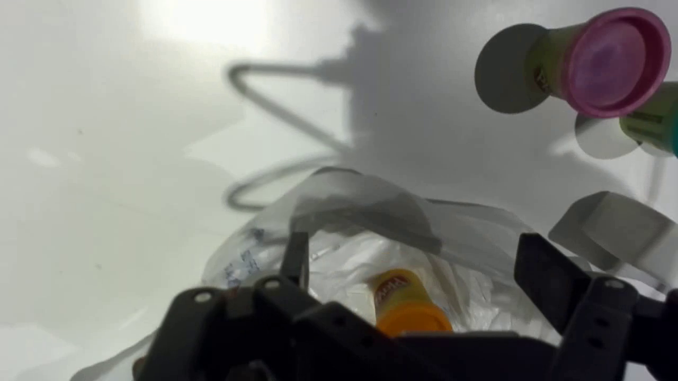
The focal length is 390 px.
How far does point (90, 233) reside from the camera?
26.7cm

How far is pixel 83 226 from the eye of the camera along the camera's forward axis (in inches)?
10.41

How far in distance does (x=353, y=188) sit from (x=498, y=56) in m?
0.122

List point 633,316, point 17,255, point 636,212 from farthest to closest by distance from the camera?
point 17,255 → point 636,212 → point 633,316

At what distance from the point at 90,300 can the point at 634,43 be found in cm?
37.3

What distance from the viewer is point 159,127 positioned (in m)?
0.243

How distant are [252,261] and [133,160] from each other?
0.111 meters

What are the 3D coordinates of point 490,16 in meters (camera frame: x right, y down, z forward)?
(0.088, -0.105, 0.229)

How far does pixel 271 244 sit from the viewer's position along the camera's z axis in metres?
0.213

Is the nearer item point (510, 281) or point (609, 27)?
point (609, 27)

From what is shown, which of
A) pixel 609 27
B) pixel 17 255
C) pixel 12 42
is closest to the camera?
pixel 609 27

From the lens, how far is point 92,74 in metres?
0.231

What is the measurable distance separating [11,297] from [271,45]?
0.852 ft

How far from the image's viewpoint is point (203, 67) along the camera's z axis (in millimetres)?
232

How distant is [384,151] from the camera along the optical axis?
256mm

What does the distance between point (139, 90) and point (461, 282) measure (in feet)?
0.817

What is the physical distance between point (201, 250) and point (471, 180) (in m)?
0.195

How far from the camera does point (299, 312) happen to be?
9.7 centimetres

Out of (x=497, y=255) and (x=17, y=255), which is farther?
(x=17, y=255)

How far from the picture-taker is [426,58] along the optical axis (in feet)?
0.775

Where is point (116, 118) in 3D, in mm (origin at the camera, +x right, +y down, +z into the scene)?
(-138, -46, 240)

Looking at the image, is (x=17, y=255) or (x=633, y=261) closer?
(x=633, y=261)

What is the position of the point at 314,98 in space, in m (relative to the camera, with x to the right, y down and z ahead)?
(-0.017, -0.059, 0.242)
